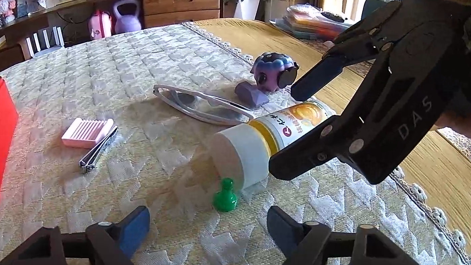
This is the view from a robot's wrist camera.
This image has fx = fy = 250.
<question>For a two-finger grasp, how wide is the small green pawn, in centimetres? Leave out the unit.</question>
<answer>1.4</answer>
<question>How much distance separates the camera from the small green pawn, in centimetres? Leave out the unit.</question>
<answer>16.8</answer>
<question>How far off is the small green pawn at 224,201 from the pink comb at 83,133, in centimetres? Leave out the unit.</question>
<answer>15.2</answer>
